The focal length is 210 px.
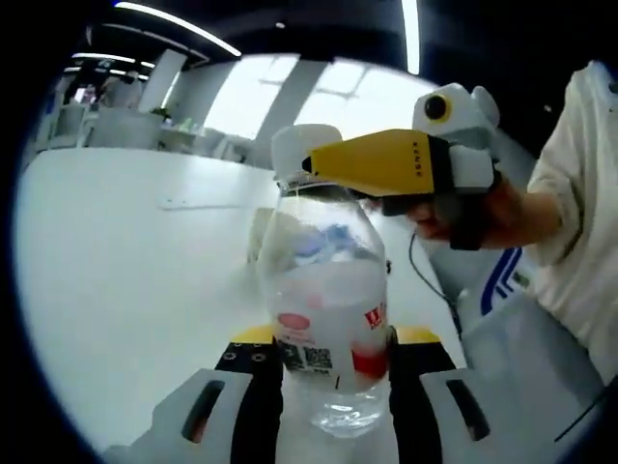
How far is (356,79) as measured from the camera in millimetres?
2286

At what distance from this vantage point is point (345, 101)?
7.865 feet

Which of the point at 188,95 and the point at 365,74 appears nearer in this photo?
the point at 365,74

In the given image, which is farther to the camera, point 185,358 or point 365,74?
point 365,74

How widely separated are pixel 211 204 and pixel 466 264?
85.93 inches

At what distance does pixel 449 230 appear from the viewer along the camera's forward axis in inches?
5.94

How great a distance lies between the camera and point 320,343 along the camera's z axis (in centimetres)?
7.5

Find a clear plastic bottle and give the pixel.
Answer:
(327, 290)

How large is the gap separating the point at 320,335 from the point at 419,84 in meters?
3.181

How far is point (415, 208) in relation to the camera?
141mm

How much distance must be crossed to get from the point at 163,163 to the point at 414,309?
2.684 feet

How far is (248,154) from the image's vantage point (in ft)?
9.702

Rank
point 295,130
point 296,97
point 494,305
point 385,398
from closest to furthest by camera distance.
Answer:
point 295,130
point 385,398
point 494,305
point 296,97

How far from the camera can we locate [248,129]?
2.912 m

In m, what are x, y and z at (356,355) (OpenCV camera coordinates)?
(0.012, 0.049, 0.076)

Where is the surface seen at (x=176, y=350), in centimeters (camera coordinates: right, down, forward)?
(-12.0, 8.8, 10.9)

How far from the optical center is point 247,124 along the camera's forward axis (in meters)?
2.909

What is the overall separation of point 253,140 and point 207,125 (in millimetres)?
1507
